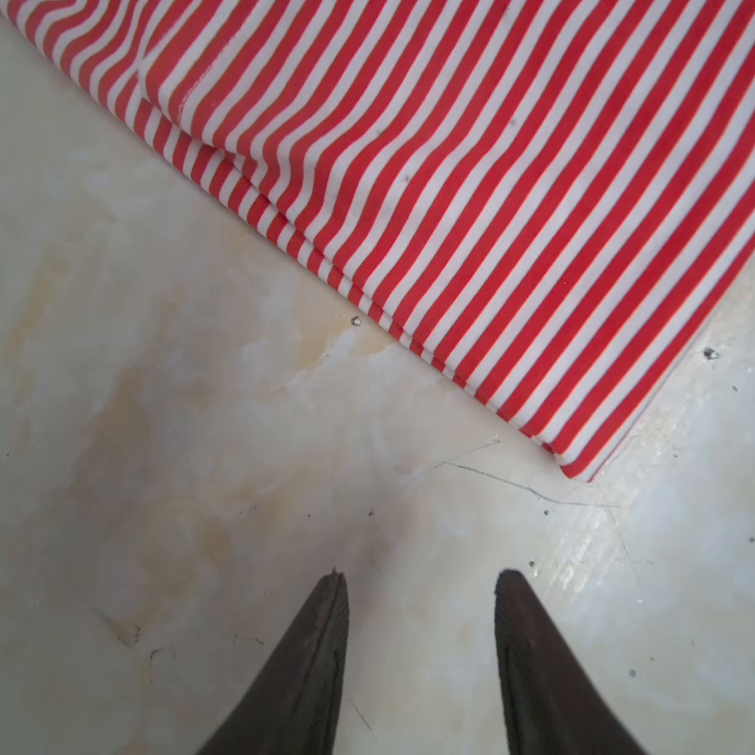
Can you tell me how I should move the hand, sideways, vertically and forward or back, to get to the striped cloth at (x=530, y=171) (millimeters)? right by 40, up by 79 and forward by 93
